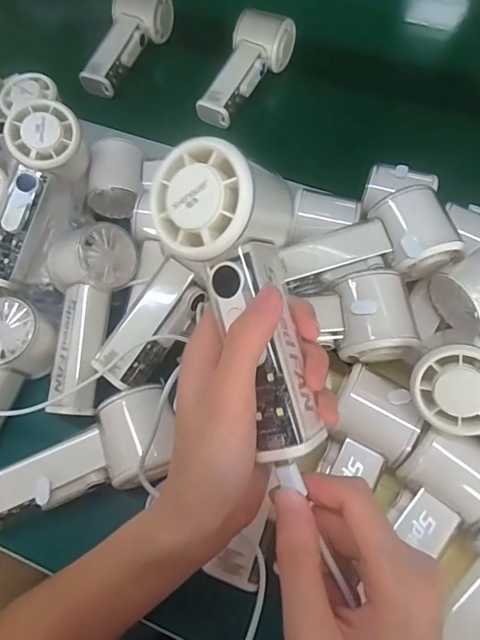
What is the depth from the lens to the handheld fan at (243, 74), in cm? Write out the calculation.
Edge pixels: (276, 14), (219, 128)
Real size across the view ≈ 14.4 cm
Size in pixels = √((276 − 219)² + (128 − 14)²) = 127 px
Focal length ≈ 460 px
Depth = focal length × real size ÷ size in pixels = 460 × 14.4 ÷ 127 = 52.2 cm
